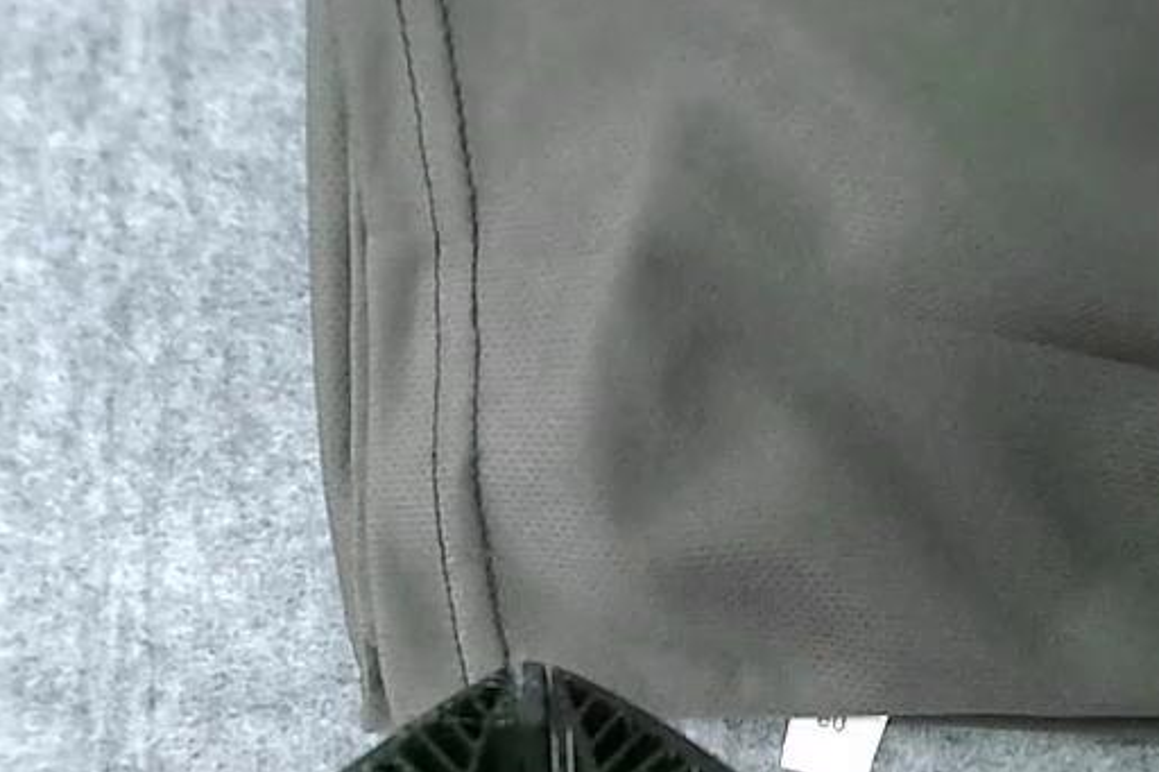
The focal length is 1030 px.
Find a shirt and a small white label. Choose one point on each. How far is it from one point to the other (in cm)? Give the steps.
Shirt: pixel (840, 381), depth ≈ 15.7 cm
Small white label: pixel (834, 750), depth ≈ 16.9 cm
Gap across the image ≈ 5.9 cm
Depth gap = 16.9 − 15.7 = 1.2 cm
Distance = √(gap across the image² + depth gap²) = √(5.9² + 1.2²) = 6.0 cm
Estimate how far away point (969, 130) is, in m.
0.15
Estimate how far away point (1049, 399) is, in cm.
15.7
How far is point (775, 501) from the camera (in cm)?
15.6
